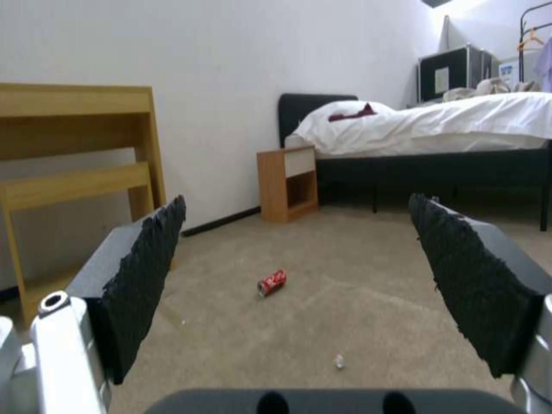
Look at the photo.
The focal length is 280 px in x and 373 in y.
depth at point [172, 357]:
0.937 m.
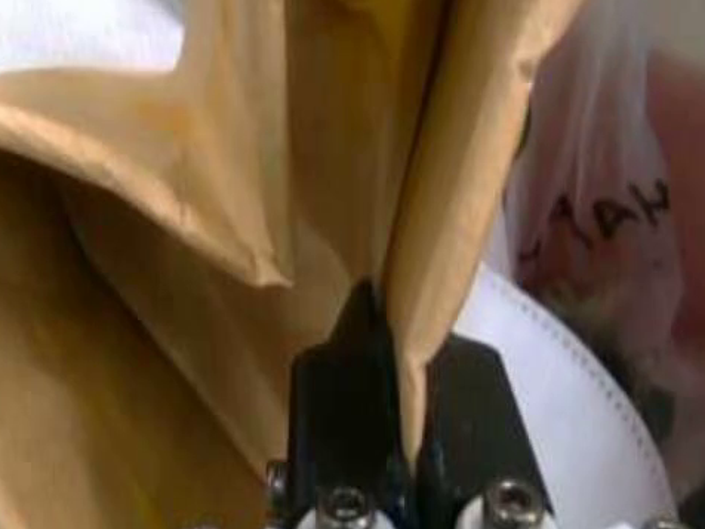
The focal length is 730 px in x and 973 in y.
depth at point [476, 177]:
0.092 m.
